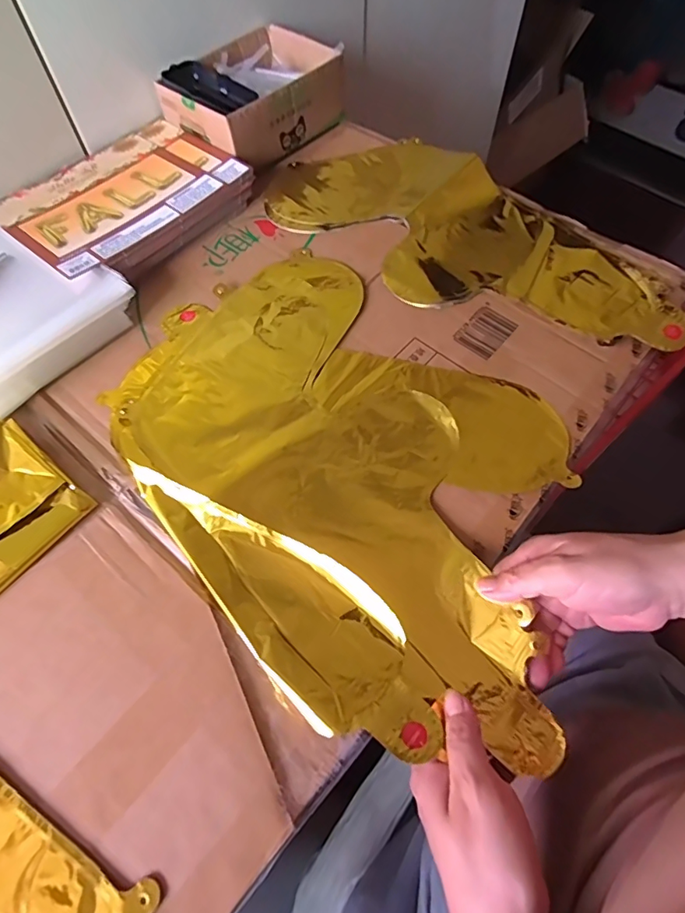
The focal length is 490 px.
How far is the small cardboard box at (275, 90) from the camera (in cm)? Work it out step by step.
Edge pixels: (156, 92), (344, 92)
Actual size: about 22.2 cm
Size in pixels = 344 - 156 = 188 px
Depth = focal length * actual size / size in pixels = 490 * 22.2 / 188 = 57.9 cm
